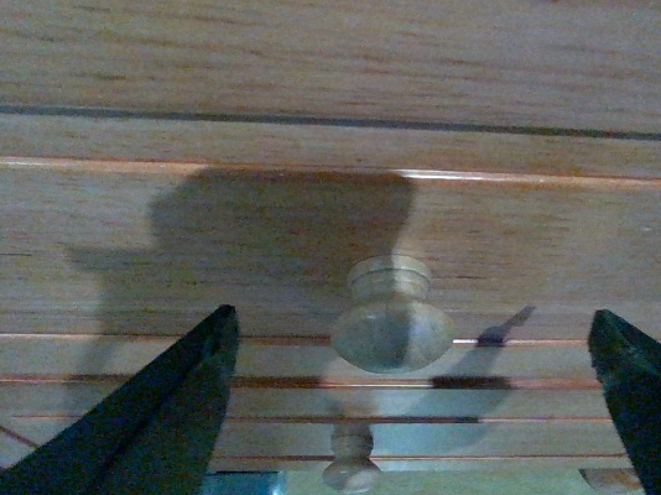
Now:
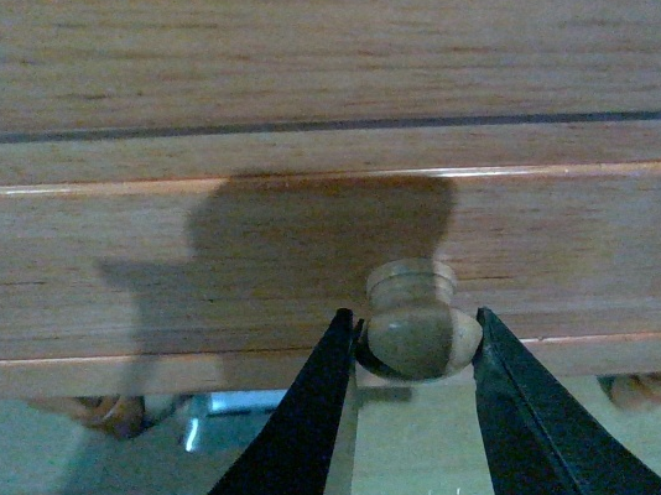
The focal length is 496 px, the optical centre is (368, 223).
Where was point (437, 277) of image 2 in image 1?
moved
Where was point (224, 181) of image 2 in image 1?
moved
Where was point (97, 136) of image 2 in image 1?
moved
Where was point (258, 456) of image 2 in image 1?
on the gripper
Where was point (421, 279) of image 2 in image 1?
moved
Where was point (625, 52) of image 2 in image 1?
moved
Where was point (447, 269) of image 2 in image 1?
moved
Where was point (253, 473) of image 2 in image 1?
on the gripper
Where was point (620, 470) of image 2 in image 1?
on the gripper
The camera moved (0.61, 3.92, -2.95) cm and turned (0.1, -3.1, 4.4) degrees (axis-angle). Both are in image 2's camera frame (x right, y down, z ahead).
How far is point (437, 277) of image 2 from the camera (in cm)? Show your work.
In image 1: it moved, so can't triangulate
Depth by eye: about 10.0 cm
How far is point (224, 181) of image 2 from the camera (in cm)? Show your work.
In image 1: it moved, so can't triangulate
Depth by eye: about 7.8 cm
